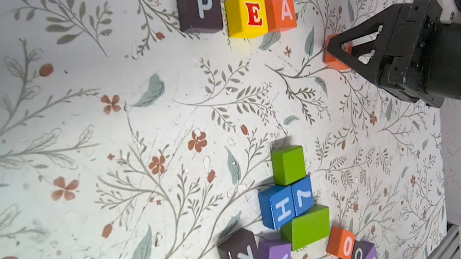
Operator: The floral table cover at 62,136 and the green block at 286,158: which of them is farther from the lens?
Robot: The green block
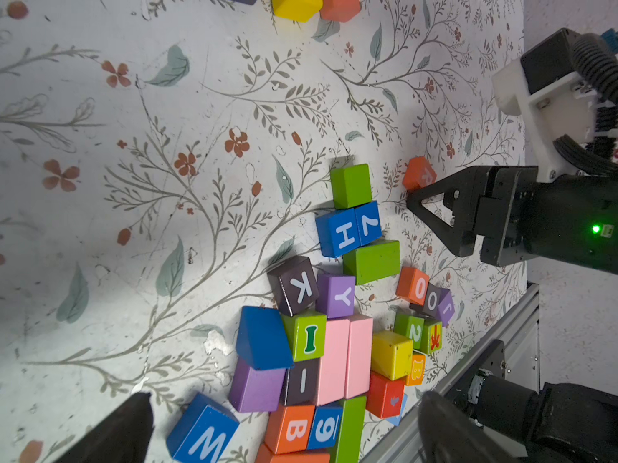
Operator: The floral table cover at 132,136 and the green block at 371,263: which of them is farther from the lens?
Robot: The green block
